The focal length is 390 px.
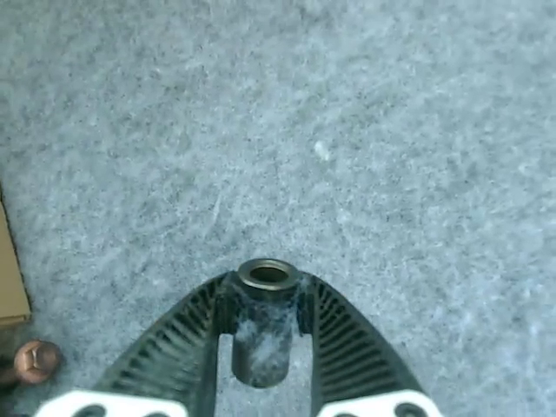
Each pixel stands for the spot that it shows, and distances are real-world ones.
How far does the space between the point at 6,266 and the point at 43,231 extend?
0.076 feet

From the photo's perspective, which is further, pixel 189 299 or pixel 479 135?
pixel 479 135

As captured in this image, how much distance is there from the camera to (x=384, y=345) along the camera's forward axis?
0.093 metres

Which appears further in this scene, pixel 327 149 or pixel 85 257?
pixel 85 257

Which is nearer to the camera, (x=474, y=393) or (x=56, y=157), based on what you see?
(x=474, y=393)

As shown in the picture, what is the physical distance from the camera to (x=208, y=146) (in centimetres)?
18.2

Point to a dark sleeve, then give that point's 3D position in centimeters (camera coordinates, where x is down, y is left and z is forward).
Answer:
[261, 334], at (3.6, 0.8, 11.3)

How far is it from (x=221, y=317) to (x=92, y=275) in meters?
0.111

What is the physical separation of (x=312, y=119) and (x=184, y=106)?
6.3 cm

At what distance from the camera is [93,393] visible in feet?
0.241

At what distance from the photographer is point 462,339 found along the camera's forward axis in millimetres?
145

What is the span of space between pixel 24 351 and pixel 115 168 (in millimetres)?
93

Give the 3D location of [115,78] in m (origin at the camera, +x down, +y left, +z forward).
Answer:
(-0.066, 0.088, 0.201)

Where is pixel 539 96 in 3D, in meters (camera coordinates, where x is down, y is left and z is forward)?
(-0.042, -0.094, 0.147)

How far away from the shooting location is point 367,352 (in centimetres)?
9.1

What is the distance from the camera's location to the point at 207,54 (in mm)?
188

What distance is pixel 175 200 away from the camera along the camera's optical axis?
18.3cm

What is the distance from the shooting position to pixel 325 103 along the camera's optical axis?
16.9 cm
